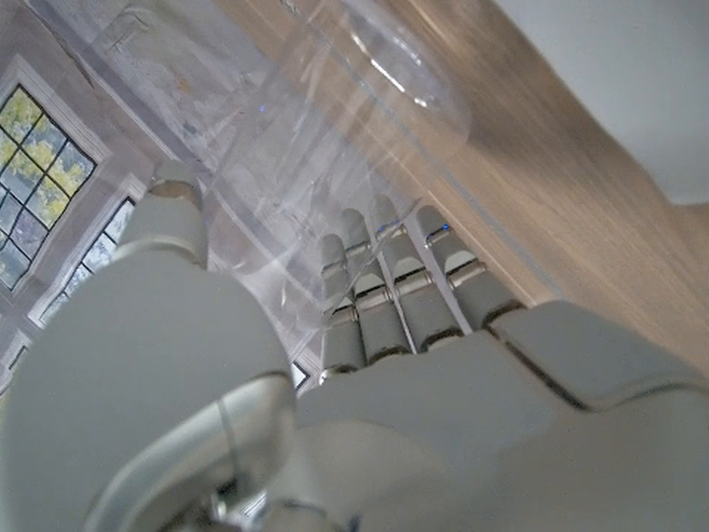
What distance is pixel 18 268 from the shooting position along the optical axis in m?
0.54

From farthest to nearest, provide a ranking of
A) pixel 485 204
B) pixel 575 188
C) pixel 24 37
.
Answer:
pixel 24 37, pixel 485 204, pixel 575 188

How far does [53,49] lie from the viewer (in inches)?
19.52

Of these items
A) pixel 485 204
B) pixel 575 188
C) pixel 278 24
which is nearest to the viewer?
pixel 575 188

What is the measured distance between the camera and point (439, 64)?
149 mm

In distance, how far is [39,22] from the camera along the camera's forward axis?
49.1 cm

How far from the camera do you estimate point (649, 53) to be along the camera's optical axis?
70mm

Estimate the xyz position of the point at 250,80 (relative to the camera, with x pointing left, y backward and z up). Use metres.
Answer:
(0.162, -0.509, 0.263)

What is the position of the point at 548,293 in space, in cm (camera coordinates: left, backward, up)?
(-17.7, -30.8, -2.3)

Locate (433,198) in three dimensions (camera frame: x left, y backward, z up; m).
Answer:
(-0.090, -0.381, 0.070)

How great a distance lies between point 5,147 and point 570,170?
0.76m

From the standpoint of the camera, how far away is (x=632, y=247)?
5.81 inches

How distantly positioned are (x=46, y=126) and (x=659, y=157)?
2.378ft

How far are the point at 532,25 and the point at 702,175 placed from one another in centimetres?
5.0

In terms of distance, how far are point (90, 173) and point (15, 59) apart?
189 mm

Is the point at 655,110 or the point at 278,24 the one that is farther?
the point at 278,24

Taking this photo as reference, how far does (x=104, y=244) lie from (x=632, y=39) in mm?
657

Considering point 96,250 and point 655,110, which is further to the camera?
point 96,250

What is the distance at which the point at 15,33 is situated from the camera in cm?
49.3

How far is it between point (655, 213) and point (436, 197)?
0.25 meters

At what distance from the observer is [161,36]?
0.50 meters

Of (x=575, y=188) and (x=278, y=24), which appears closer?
(x=575, y=188)

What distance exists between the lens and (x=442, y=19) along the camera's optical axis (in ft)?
0.43
